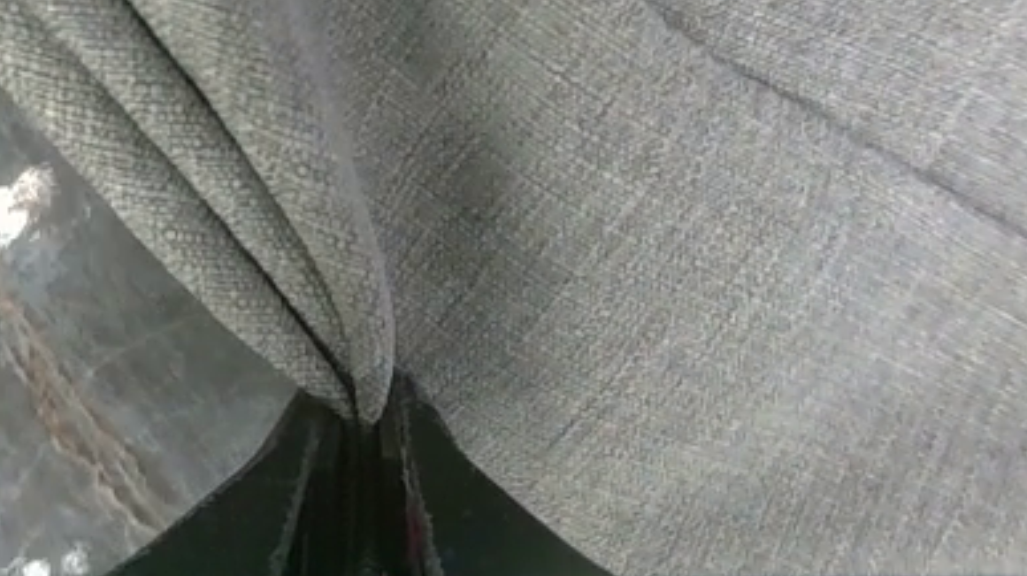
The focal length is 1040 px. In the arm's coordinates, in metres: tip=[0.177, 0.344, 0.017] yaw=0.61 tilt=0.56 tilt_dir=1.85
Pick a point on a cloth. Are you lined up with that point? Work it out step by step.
Cloth: pixel (664, 35)
Where the gripper would land: (361, 396)
Gap right in the picture: about 0.044 m
Gap up in the picture: about 0.050 m
Picture right, in the arm's axes = (cos(yaw), sin(yaw)) = (cos(0.61), sin(0.61)) = (0.820, 0.573)
Picture up, in the arm's axes = (-sin(yaw), cos(yaw)) = (-0.573, 0.820)
Move = gap right * picture right + gap up * picture up = 0.044 * (0.820, 0.573) + 0.050 * (-0.573, 0.820) = (0.007, 0.066) m
Target = tip + move = (0.177, 0.344) + (0.007, 0.066) = (0.184, 0.410) m
Distance to move = sqrt(0.007^2 + 0.066^2) = 0.066 m
Lined up (within 0.02 m)? 0.066 >= 0.02, so no
